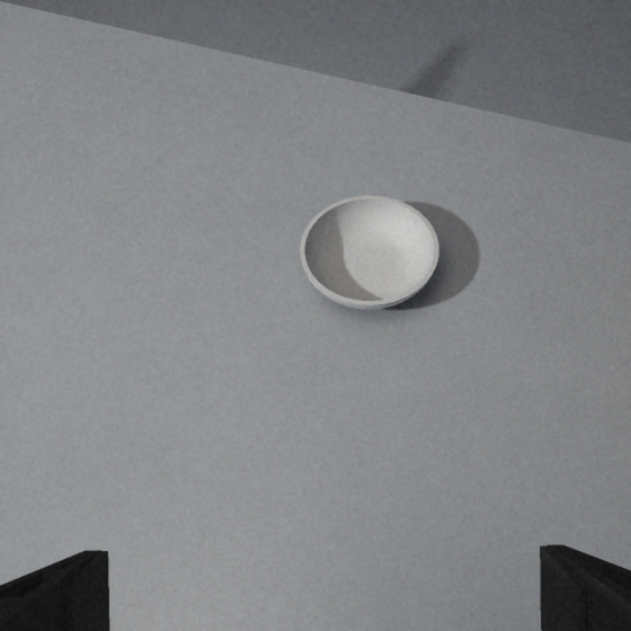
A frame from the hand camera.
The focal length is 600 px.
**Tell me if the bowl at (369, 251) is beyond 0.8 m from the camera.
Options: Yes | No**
No

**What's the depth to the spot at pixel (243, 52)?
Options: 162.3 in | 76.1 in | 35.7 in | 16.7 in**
76.1 in

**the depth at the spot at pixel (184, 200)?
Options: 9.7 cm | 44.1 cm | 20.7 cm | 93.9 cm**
44.1 cm

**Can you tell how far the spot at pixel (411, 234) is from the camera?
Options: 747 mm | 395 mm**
395 mm

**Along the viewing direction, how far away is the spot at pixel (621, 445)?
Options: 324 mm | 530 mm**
324 mm

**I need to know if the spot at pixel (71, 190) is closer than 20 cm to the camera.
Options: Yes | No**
No

